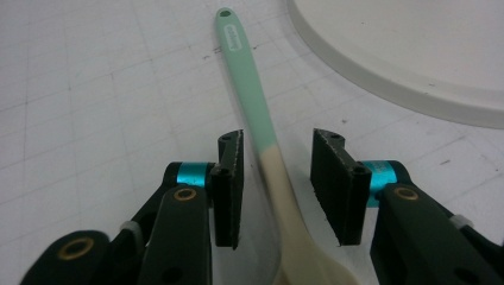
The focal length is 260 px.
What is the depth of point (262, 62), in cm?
14.5
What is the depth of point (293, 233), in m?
0.10
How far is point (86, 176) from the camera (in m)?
0.12
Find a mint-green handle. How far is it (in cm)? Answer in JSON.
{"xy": [235, 48], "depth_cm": 14.6}
